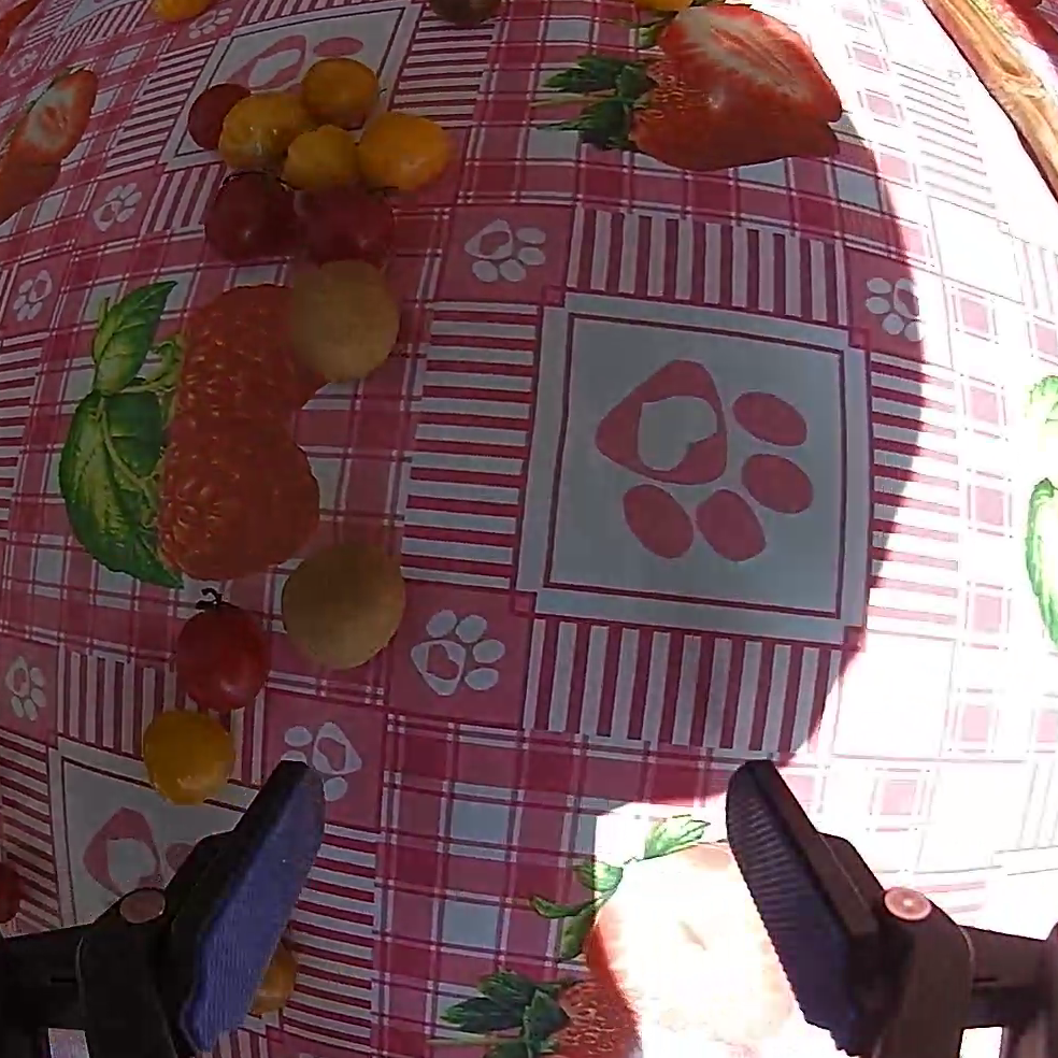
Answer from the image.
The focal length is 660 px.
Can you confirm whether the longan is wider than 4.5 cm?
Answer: No
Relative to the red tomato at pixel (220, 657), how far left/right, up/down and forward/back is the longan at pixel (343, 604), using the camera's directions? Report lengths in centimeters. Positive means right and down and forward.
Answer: (+2.9, -1.1, -0.5)
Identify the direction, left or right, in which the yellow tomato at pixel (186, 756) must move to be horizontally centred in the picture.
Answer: right
